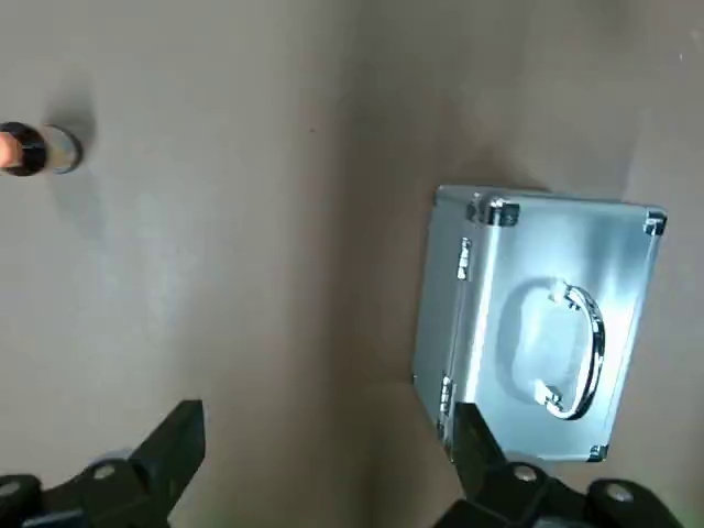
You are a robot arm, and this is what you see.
What depth would a depth sensor at the camera report for the lid at <561, 320> (cm)? Around 36.5 centimetres
distance camera the point at <315, 140>
(in cm) Around 44.8 centimetres
Tell me the distance between the point at <336, 249> and the point at <652, 63>. (in cm) Around 40.7 centimetres
Please give distance of the lid at <561, 320> from the point at <221, 364>. (in cm) Around 36.6 centimetres
Would the point at <118, 18> be farther from the viewpoint than the point at <652, 63>? Answer yes or no. No
depth from camera for the point at <617, 179>
(in cm) Around 49.9 centimetres
How far back from the lens is the point at <297, 196> (cm)? Around 46.1 centimetres
Camera distance of the point at <336, 249> (cm)? Around 48.0 centimetres
